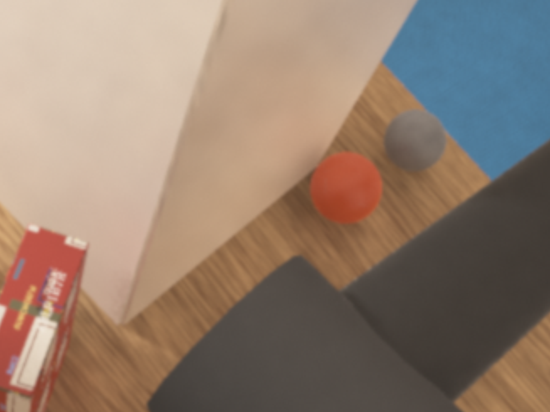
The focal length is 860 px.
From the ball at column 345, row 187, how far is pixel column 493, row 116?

Around 156.7 cm.

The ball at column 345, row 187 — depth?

71.8 cm.

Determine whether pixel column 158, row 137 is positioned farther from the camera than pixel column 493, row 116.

No.

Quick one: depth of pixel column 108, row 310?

That's 65.7 cm.

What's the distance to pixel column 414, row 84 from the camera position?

About 217.1 cm from the camera.

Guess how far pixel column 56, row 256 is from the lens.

Looks like 48.7 cm.

